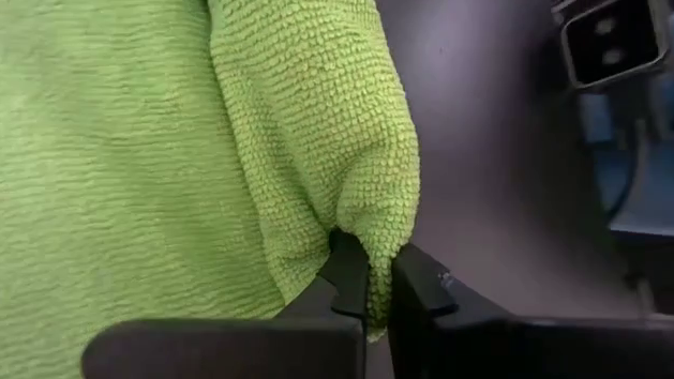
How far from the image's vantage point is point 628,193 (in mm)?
211

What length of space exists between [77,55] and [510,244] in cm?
18.1

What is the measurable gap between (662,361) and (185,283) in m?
0.10

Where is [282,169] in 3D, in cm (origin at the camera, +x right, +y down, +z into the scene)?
(-1.7, -0.6, 10.6)

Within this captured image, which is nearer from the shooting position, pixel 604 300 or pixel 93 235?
pixel 93 235

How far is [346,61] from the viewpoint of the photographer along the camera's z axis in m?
0.10

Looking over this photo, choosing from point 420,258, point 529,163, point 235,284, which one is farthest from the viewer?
point 529,163

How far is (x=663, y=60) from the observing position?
0.587 feet

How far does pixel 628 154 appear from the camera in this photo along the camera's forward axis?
0.21 meters

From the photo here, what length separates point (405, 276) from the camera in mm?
73

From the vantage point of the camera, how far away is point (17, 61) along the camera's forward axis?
0.294ft

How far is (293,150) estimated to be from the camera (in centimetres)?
10.2

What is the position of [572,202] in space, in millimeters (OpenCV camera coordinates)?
(135, 8, 197)

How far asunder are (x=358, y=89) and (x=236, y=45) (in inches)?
1.52

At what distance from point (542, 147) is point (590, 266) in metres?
0.07

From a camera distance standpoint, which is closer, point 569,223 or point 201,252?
point 201,252

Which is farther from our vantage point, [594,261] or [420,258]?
[594,261]

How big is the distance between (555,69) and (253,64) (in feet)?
0.65

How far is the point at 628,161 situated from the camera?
0.679ft

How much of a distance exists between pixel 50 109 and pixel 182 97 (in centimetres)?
3.2

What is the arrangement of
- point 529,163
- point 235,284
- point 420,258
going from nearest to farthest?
point 420,258 < point 235,284 < point 529,163

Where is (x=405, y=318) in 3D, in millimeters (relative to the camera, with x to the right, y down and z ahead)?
(14, 27, 72)

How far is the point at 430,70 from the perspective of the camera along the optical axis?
0.519ft
